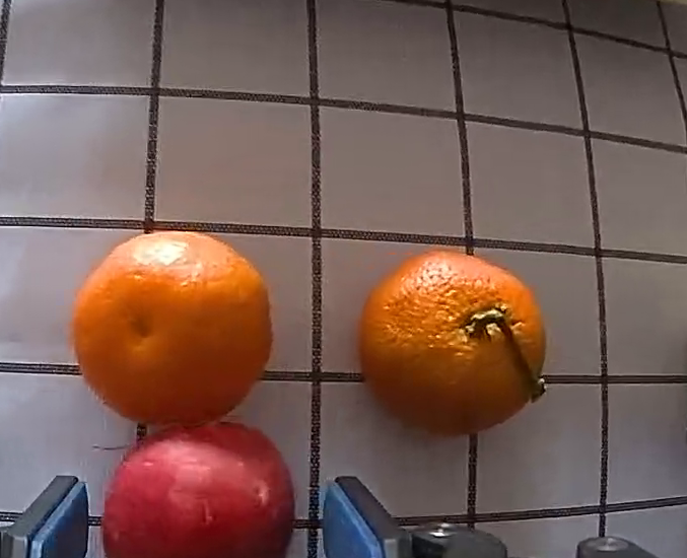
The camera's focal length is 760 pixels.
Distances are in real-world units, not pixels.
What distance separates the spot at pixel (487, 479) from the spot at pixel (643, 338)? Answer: 64 mm.
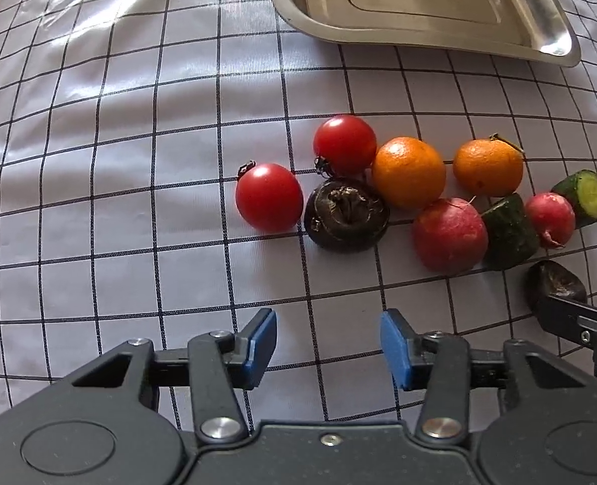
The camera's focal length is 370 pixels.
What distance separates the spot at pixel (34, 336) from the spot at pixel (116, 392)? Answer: 173 mm.
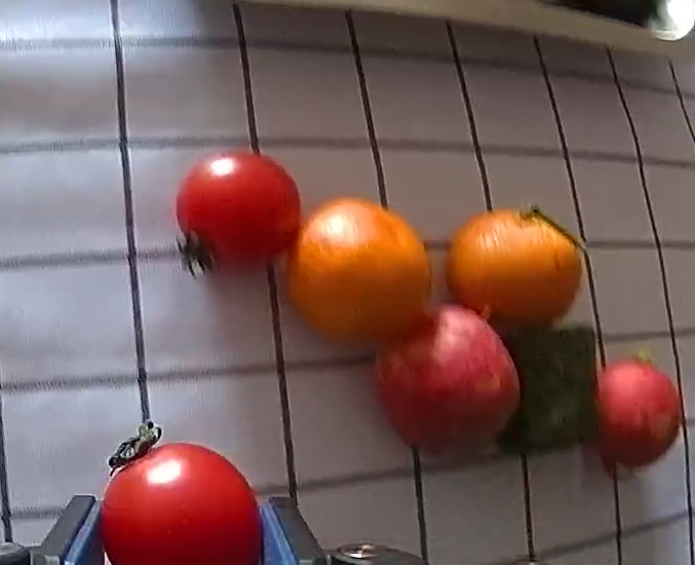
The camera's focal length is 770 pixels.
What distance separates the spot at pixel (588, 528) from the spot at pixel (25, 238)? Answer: 212 mm.
